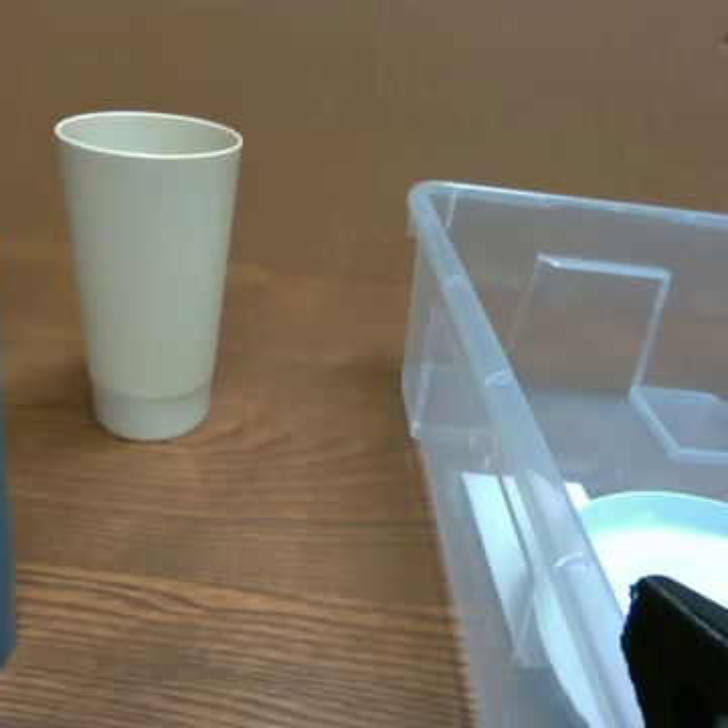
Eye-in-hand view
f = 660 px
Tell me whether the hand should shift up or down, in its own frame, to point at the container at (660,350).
Down.

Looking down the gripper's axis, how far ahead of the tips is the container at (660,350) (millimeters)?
Approx. 341 mm.

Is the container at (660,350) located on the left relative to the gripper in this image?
No

